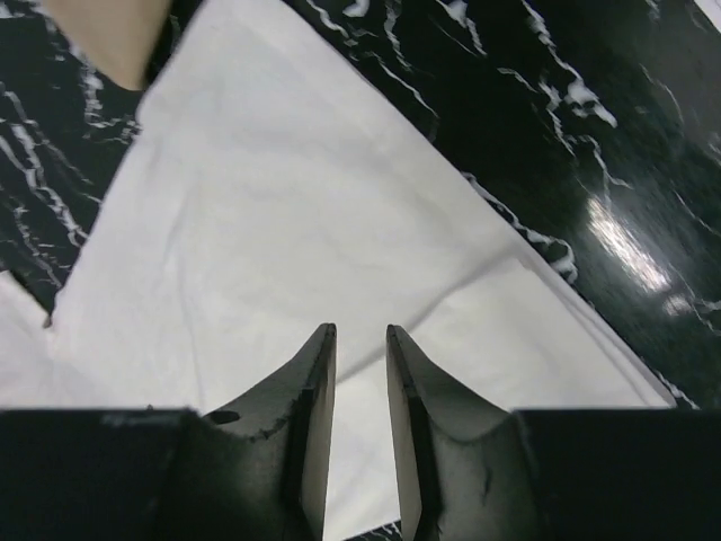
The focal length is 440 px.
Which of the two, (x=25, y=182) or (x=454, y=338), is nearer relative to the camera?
(x=454, y=338)

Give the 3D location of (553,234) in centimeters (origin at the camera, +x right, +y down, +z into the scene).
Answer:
(10.1, -2.2, 23.6)

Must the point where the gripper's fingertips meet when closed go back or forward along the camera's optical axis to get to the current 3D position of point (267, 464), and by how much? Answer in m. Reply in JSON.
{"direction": "back", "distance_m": 0.096}

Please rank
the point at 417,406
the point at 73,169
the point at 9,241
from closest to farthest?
the point at 417,406, the point at 73,169, the point at 9,241

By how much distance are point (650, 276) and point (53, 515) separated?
261 millimetres

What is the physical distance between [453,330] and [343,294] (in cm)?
7.7

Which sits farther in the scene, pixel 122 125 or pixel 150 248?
pixel 150 248

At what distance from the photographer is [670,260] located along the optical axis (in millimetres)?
221

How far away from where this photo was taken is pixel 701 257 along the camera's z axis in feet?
0.707

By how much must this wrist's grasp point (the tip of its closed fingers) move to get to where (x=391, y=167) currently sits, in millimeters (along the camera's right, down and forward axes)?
(17, -81, 103)

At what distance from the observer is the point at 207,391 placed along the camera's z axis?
0.396 metres

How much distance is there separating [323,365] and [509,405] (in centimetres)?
21.5

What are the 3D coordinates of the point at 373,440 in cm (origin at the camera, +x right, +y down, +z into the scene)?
(0.7, 13.0, 34.7)

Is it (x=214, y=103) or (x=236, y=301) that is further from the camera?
(x=236, y=301)

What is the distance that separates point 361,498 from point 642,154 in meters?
0.336

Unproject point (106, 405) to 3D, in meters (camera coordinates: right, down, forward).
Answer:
(-0.278, 0.140, 0.470)

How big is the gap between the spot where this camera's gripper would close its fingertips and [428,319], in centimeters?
14.2

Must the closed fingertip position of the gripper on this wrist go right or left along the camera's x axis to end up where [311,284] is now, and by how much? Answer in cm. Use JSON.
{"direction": "left", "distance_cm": 3.5}

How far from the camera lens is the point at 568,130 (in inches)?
8.39

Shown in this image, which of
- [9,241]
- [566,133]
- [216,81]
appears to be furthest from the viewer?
[9,241]

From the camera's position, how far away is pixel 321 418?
11.2 centimetres

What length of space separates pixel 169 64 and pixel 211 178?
2.88 inches

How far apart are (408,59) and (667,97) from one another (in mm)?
121

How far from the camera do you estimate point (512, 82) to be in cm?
21.3

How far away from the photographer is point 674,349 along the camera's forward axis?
23.8cm

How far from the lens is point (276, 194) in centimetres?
28.6

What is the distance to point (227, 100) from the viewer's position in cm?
27.1
